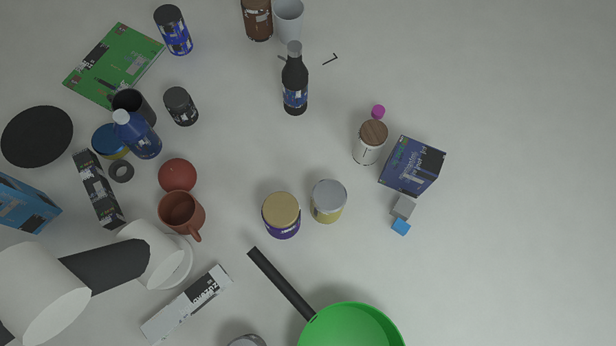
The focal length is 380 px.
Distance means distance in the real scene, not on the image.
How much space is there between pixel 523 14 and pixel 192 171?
3.326ft

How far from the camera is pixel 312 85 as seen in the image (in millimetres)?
1002

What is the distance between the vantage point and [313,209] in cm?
81.5

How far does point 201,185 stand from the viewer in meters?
0.90

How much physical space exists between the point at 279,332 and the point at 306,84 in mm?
537

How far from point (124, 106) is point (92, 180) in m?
0.19

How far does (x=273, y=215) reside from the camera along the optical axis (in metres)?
0.75

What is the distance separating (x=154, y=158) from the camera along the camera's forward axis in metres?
0.92

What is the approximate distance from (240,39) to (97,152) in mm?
466

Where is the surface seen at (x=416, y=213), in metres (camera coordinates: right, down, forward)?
(0.250, 0.093, 0.889)

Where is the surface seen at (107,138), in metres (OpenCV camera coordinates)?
(-0.468, -0.081, 0.898)

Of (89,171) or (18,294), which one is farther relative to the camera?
(89,171)

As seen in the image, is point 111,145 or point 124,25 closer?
point 111,145

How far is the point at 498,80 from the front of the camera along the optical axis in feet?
3.35

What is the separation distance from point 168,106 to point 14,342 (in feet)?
1.87

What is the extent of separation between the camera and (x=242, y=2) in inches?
36.70

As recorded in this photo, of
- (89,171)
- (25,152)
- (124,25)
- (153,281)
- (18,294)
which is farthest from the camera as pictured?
(124,25)

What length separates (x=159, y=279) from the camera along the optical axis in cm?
71.1

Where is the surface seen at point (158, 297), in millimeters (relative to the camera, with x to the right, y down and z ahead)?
(-316, 263, 812)

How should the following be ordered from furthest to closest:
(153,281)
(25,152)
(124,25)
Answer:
1. (124,25)
2. (25,152)
3. (153,281)

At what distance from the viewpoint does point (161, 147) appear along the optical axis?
0.93 m

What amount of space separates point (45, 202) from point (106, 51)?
427 mm
